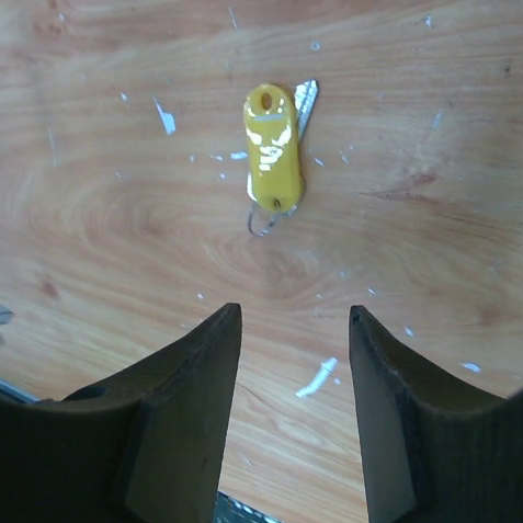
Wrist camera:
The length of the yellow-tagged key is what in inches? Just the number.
1.9

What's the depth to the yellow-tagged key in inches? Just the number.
6.4

